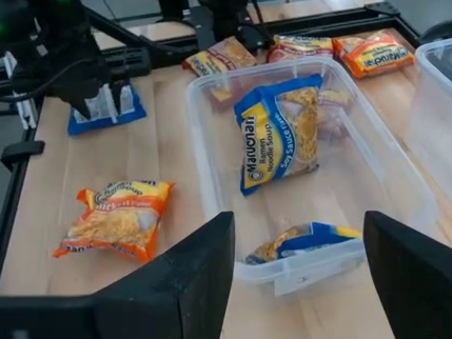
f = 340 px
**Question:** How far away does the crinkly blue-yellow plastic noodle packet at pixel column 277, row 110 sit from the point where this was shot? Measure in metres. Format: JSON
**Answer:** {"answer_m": 0.427}

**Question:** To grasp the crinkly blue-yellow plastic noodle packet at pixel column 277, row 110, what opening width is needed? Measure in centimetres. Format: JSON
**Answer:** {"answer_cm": 9.7}

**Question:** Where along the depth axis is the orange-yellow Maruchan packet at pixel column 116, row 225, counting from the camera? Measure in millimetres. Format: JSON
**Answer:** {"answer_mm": 394}

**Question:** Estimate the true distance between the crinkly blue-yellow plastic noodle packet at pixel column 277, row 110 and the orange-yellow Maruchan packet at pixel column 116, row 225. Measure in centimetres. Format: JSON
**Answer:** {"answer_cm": 23.5}

